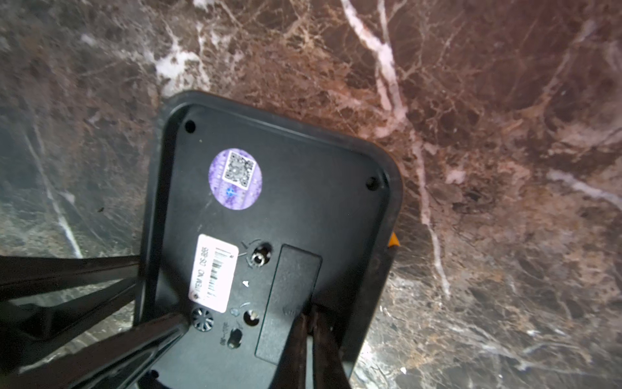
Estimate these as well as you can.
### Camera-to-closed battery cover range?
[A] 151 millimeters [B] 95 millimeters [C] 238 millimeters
[B]

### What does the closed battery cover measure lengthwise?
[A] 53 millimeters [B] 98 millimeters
[A]

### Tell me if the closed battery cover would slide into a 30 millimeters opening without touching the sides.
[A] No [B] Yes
[B]

